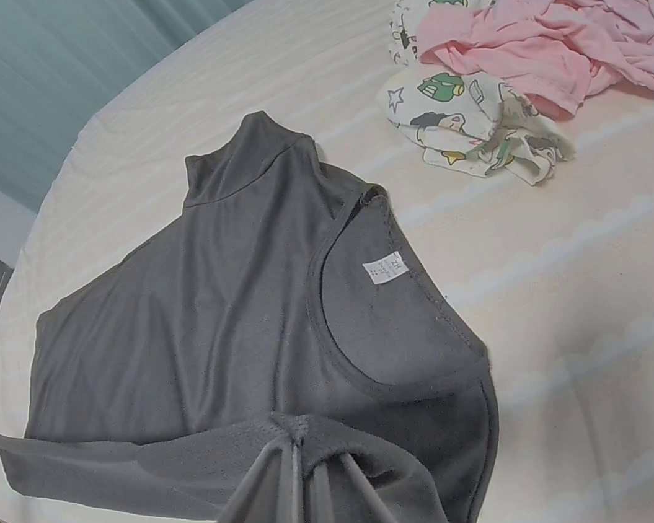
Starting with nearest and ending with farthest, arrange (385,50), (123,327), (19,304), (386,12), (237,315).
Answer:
(237,315), (123,327), (385,50), (386,12), (19,304)

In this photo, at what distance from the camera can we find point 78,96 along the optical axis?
1.362 m

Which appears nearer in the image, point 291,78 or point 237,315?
point 237,315

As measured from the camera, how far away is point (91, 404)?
0.297 m

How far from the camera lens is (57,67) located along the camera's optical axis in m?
1.188

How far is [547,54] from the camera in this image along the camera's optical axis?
24.0cm

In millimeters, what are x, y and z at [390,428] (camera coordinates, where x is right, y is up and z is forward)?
(43, -108, 194)

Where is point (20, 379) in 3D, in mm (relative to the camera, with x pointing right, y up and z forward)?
(-565, -219, 416)

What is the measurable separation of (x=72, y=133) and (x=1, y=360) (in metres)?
1.689

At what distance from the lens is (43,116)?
1.388 metres

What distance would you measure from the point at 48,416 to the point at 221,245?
0.358 m

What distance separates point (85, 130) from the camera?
1089 mm

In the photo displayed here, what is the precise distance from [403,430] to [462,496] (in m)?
0.054

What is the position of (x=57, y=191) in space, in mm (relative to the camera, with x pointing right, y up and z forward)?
(-890, 242, 841)

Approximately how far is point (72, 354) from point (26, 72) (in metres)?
1.890

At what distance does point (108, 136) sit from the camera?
2.737 feet

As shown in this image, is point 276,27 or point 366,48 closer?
point 366,48

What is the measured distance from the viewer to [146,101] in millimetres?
820

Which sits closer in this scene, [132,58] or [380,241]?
[380,241]

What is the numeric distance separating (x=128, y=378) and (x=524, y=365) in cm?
36.4

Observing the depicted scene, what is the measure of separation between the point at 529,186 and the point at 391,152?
133 millimetres

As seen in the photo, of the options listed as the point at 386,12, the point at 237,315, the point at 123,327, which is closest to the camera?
the point at 237,315

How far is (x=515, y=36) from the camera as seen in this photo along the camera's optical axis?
0.244 meters
